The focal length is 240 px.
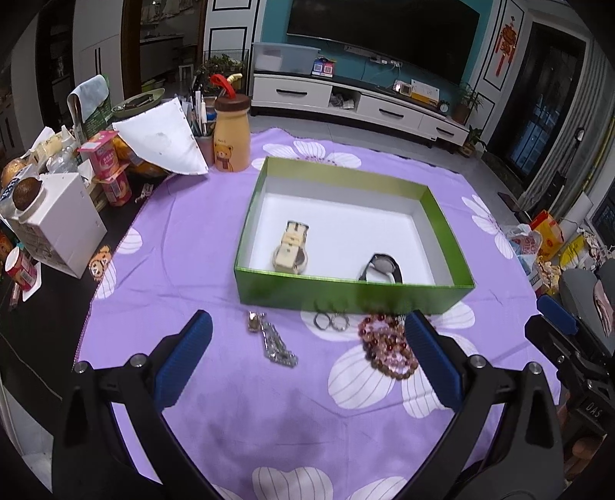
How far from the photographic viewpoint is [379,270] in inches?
12.39

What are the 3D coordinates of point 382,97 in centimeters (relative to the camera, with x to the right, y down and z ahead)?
(60.3, -118.0, 157.3)

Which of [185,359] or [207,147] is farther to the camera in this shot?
[207,147]

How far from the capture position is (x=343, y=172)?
0.353 metres

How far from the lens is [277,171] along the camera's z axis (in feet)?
1.159

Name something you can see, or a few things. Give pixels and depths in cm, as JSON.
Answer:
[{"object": "purple flowered cloth", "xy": [215, 239], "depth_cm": 31.0}]

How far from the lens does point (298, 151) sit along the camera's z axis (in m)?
0.506

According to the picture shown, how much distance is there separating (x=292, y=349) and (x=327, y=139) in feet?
5.242

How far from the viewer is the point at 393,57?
1477mm

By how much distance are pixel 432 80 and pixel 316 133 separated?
4.481 feet

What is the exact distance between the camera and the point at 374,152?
1.888 ft

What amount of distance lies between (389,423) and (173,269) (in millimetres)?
316

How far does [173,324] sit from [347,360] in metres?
0.198

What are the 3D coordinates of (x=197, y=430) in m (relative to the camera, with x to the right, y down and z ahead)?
(-0.106, 0.181, 0.157)

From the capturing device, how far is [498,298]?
32.2cm

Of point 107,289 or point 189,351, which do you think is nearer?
point 189,351

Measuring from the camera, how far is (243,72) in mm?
1490
